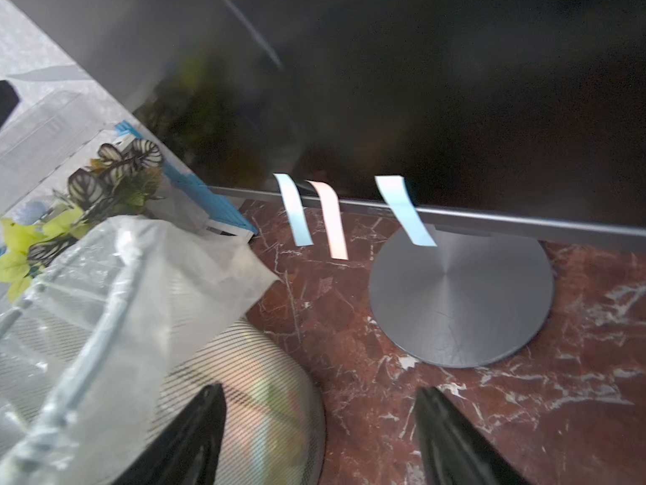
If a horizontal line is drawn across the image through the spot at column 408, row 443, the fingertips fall above it.
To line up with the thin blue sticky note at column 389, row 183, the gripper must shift right.
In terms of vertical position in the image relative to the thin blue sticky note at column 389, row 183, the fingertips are further down.
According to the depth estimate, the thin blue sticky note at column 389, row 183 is 188 mm from the camera.
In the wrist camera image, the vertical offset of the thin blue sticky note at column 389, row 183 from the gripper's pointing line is 32 mm up.
